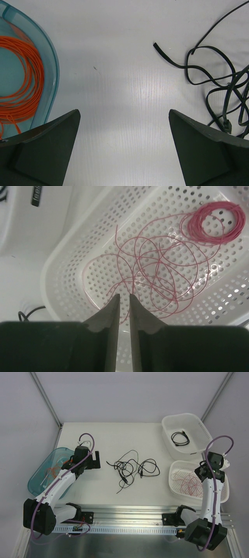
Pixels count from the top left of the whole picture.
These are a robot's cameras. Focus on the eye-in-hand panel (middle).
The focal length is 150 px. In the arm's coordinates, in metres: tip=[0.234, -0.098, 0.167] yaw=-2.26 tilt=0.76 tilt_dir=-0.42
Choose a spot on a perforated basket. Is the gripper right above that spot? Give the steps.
Perforated basket: pixel (62, 275)
Going straight down, the gripper lands at: (143, 278)
Gap right in the picture: about -0.138 m
Gap up in the picture: about 0.009 m
Picture right, in the arm's axes = (cos(yaw), sin(yaw)) = (cos(-2.26), sin(-2.26)) = (-0.636, -0.772)
Picture up, in the arm's axes = (-sin(yaw), cos(yaw)) = (0.772, -0.636)
Move = gap right * picture right + gap up * picture up = -0.138 * (-0.636, -0.772) + 0.009 * (0.772, -0.636) = (0.095, 0.101) m
New position = tip + move = (0.234, -0.098) + (0.095, 0.101) = (0.329, 0.003) m
Distance to move = sqrt(0.095^2 + 0.101^2) = 0.139 m
Lined up (within 0.02 m)? 0.139 >= 0.02, so no
